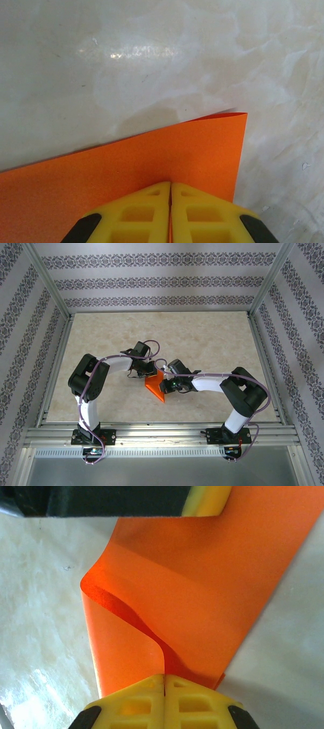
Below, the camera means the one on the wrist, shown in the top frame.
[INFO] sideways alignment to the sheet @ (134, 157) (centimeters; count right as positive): -1.3
